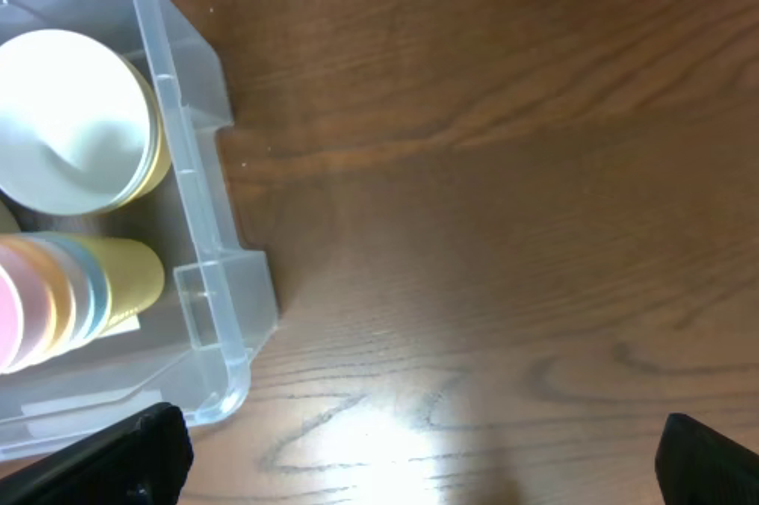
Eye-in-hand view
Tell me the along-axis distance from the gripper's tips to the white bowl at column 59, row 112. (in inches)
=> 11.1 in
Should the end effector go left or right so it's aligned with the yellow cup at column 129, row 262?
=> left
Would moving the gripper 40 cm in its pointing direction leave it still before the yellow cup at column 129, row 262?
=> no
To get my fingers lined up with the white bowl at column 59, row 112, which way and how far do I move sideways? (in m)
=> left 0.251 m
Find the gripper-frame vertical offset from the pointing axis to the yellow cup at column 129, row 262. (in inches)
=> down 2.6 in
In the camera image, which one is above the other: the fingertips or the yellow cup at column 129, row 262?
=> the yellow cup at column 129, row 262
